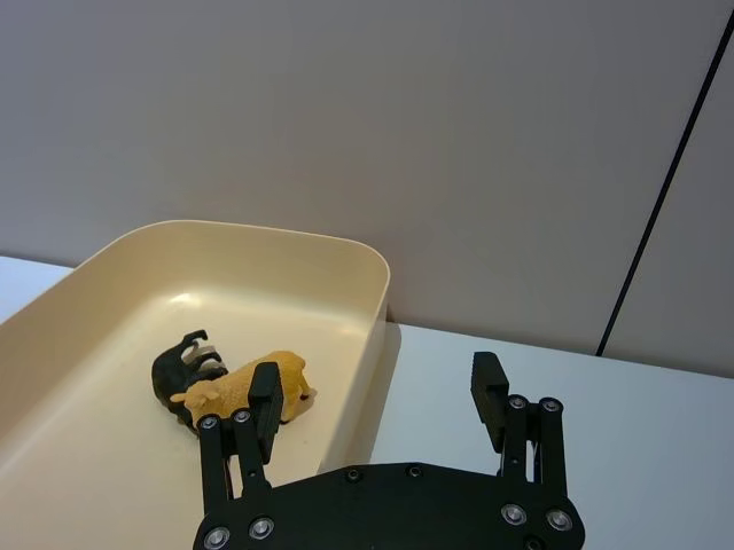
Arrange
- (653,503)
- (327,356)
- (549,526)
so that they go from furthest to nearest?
(327,356) > (653,503) > (549,526)

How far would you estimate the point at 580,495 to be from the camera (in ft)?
0.950

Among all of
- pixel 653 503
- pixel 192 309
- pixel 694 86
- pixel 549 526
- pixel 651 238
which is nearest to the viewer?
pixel 549 526

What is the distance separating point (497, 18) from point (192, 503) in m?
0.350

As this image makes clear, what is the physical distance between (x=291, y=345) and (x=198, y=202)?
0.150 meters

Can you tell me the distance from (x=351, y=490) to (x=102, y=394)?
12.61 inches

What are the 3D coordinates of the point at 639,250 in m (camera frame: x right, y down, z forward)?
(0.194, -0.018, 0.318)

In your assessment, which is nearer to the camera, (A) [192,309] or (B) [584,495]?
(B) [584,495]

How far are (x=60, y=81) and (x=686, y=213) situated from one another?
1.537 ft

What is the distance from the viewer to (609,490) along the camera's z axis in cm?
29.1

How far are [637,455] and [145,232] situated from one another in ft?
1.398

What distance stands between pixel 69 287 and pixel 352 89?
0.263m

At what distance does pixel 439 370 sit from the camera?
368 mm

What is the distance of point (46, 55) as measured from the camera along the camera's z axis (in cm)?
34.0

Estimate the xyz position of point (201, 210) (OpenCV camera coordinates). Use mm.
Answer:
(-146, -58, 401)

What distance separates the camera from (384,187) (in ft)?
1.113

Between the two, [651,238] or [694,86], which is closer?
[694,86]

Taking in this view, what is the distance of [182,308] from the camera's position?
1.402 ft

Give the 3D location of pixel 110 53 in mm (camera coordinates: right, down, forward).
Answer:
(-185, -162, 325)

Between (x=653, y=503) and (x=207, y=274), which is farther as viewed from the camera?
(x=207, y=274)

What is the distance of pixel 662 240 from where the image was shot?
30.9 centimetres

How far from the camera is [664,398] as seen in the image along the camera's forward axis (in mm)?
340

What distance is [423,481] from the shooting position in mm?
113
